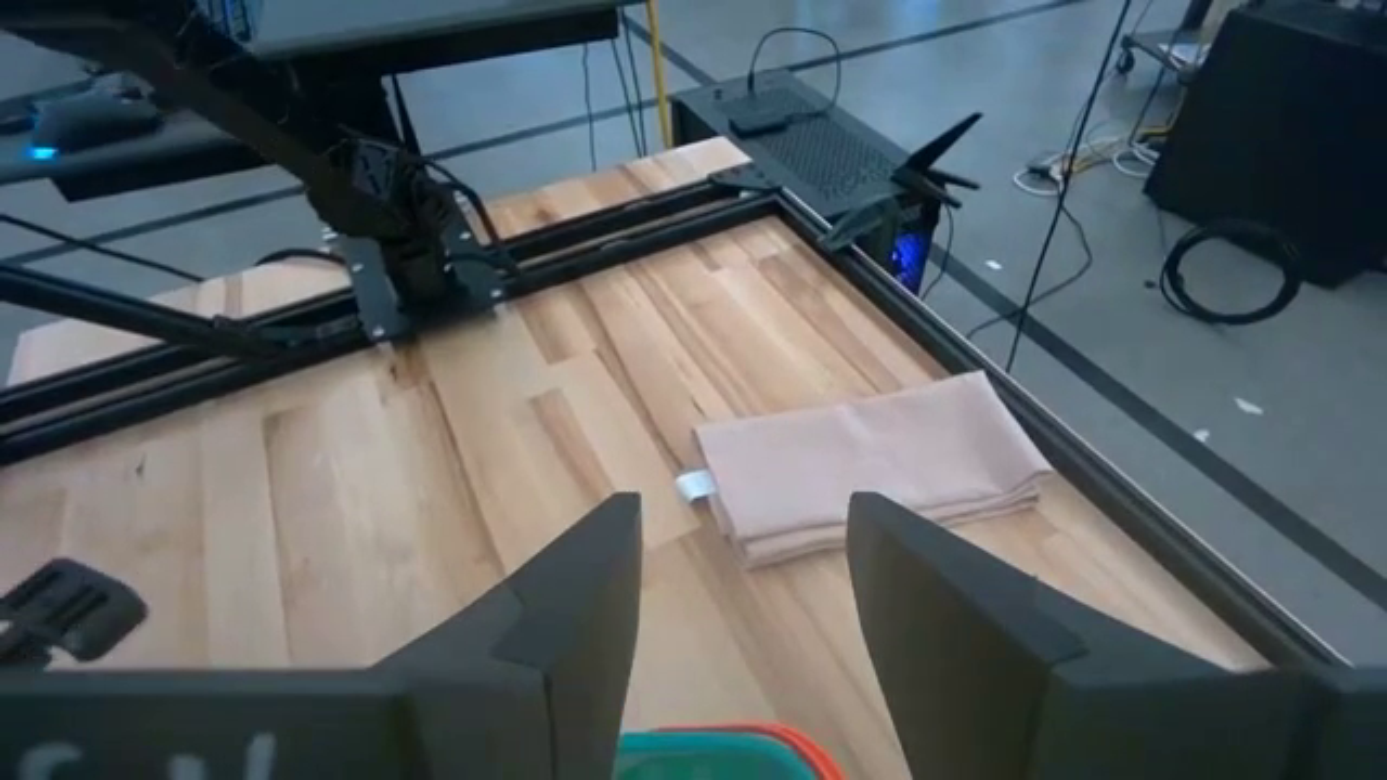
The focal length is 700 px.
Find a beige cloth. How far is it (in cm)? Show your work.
Location: (926, 445)
Opposite edges: (709, 499), (1023, 434)
Size in the image = sqrt((1023 - 709)**2 + (499 - 434)**2) = 321 px
Actual size ~ 23.1 cm
Distance = focal length * actual size / size in the image = 700 * 23.1 / 321 = 50.4 cm
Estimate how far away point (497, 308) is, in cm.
66.4
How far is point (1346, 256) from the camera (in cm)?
185.3
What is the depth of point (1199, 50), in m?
2.480
